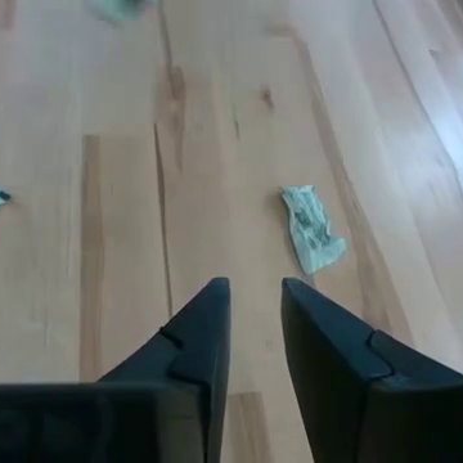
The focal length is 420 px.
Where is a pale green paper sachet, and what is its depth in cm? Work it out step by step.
Position in the image: (320, 246)
Edge pixels: (289, 186), (328, 263)
Apparent size = √((328 - 289)² + (263 - 186)²) = 86 px
Actual size ≈ 5.4 cm
Depth = focal length · actual size / apparent size = 420 · 5.4 / 86 = 26.4 cm
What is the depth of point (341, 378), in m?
0.068
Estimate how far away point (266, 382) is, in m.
0.213
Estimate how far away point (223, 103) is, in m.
0.291
